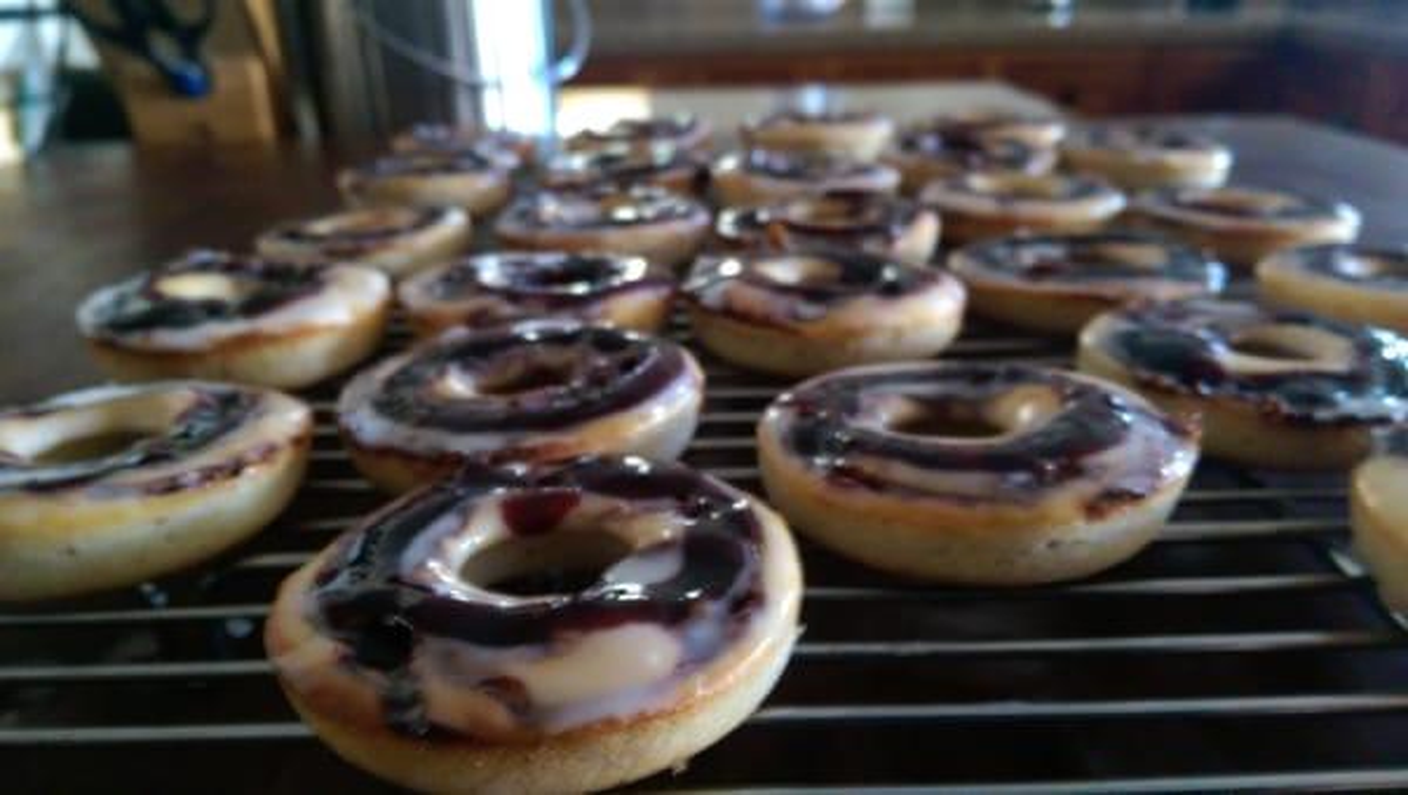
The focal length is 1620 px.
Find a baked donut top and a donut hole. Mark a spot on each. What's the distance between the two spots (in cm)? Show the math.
Baked donut top: at (557, 622), depth ≈ 22.0 cm
Donut hole: at (545, 564), depth ≈ 25.7 cm
Difference across the image ≈ 0.7 cm
Depth difference = 25.7 - 22.0 = 3.7 cm
Straight-line distance = √(difference across the image² + depth difference²) = √(0.7² + 3.7²) = 3.8 cm
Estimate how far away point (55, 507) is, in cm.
25.8
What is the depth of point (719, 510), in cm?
24.6
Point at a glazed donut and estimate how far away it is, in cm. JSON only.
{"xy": [975, 470], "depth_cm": 25.9}
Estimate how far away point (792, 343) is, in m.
0.334
